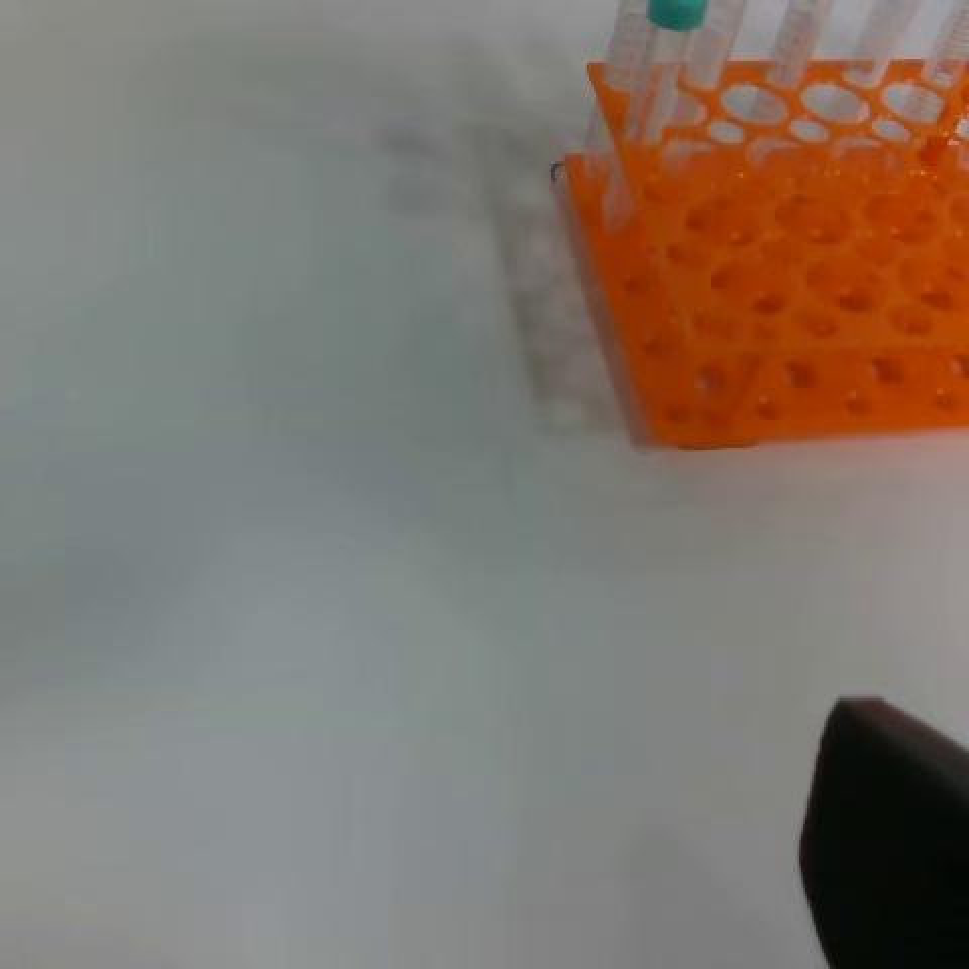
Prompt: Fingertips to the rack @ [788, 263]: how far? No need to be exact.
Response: 32 centimetres

